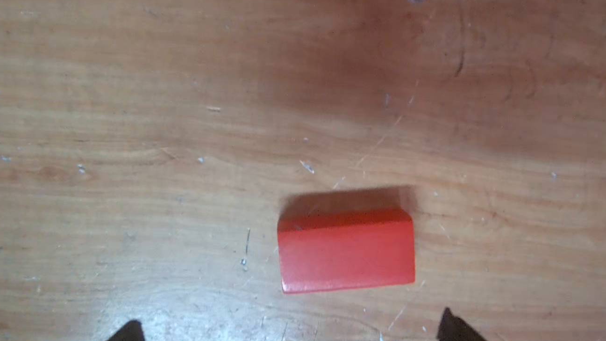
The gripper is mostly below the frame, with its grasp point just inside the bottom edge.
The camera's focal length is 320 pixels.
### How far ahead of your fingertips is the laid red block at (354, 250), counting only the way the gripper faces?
About 4.9 cm.

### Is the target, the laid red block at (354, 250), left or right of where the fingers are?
Right.

